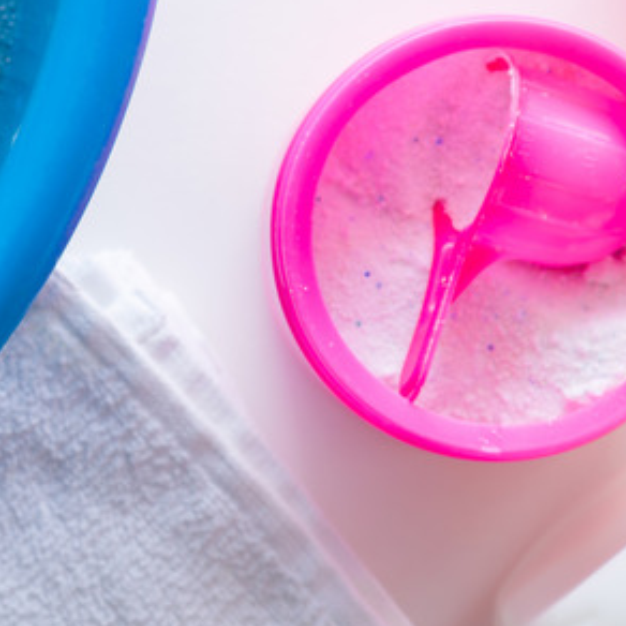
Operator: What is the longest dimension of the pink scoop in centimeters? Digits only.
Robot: 10.2
